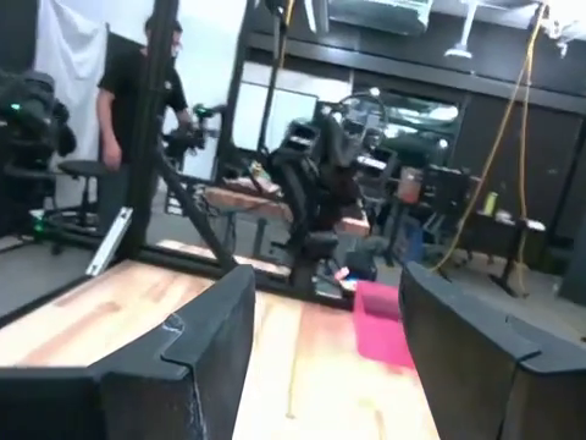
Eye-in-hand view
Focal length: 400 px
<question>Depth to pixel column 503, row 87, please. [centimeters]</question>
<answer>approximately 444.7 centimeters</answer>
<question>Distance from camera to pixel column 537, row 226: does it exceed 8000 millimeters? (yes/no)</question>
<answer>no</answer>
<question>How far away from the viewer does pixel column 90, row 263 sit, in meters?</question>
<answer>approximately 0.748 meters</answer>
